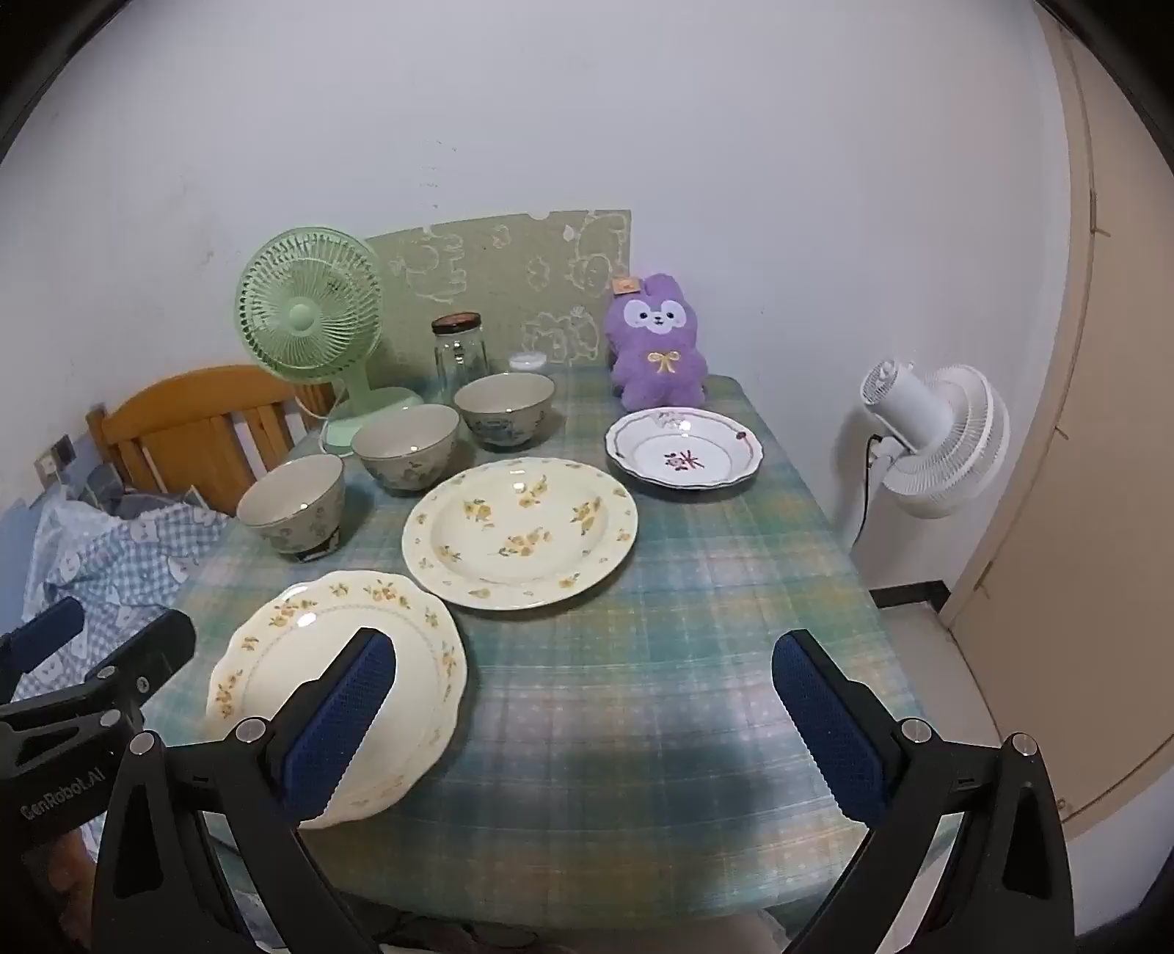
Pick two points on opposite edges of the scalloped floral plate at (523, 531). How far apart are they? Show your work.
True span ≈ 20.0 cm
Edge pixels: (404, 552), (637, 515)
Apparent span = sqrt((637 - 404)^2 + (552 - 515)^2) = 236 px
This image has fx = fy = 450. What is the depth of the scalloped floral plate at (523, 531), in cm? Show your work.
Depth = focal length * true span / apparent span = 450 * 20.0 / 236 = 38.1 cm
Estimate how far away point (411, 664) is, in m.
0.291
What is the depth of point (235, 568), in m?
0.388
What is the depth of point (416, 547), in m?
0.361
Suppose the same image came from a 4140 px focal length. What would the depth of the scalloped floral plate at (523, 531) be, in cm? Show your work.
Depth = focal length * true span / apparent span = 4140 * 20.0 / 236 = 350.8 cm
